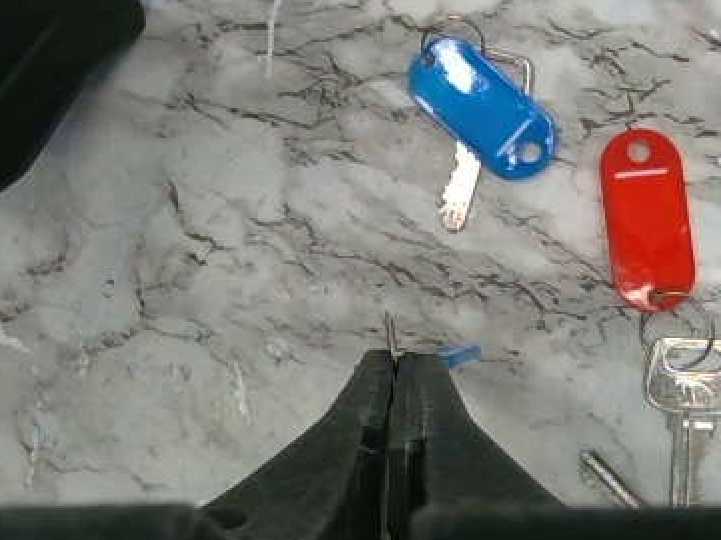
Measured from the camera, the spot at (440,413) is 0.108 m away.
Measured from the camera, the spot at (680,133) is 0.204 m away.
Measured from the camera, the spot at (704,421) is 0.198 m away.
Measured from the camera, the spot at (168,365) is 0.251 m away.
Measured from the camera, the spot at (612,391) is 0.207 m away.
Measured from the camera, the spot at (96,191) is 0.261 m away.
